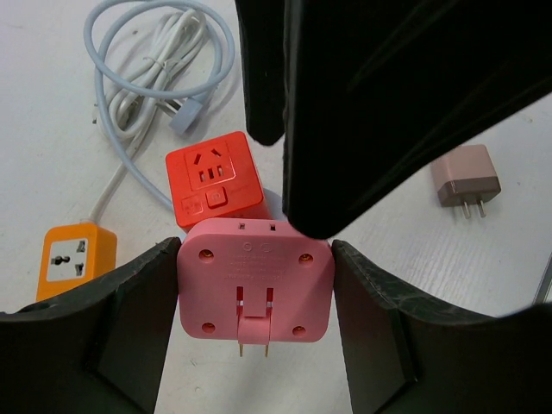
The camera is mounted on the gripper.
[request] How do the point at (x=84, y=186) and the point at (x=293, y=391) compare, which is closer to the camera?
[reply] point at (x=293, y=391)
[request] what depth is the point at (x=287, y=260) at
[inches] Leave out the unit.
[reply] 5.3
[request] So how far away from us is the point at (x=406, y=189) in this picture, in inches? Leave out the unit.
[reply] 11.8
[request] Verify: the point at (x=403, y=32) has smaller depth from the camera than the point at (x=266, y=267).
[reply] yes
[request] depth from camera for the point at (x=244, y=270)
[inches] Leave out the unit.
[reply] 5.4
